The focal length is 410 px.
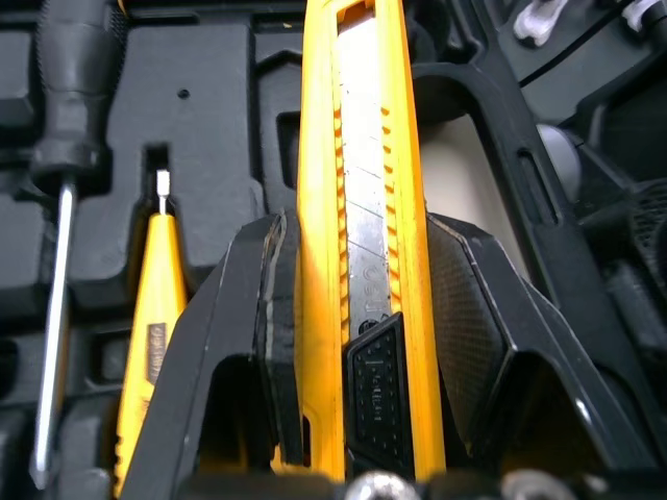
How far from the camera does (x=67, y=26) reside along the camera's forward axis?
5.48 inches

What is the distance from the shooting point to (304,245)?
0.085 meters

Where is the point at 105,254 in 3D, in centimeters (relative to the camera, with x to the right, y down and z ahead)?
(-6.0, 0.2, 10.7)

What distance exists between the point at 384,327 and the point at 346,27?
0.080 metres

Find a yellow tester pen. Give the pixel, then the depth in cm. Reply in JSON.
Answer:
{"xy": [151, 313], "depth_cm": 10.1}

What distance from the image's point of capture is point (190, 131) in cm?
12.5

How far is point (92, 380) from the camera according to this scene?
97 mm

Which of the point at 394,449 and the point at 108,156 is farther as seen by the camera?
the point at 108,156

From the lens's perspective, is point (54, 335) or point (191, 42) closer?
point (54, 335)

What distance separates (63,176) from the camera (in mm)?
116

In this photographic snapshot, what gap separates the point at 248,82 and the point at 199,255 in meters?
0.063

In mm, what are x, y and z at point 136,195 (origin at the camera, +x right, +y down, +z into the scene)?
(-57, -15, 117)

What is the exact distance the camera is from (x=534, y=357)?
0.057 meters

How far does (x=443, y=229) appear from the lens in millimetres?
80

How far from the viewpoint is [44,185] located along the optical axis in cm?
11.6

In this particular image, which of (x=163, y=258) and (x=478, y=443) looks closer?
(x=478, y=443)

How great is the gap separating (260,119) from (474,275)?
0.094 meters

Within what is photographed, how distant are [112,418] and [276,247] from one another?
61 millimetres
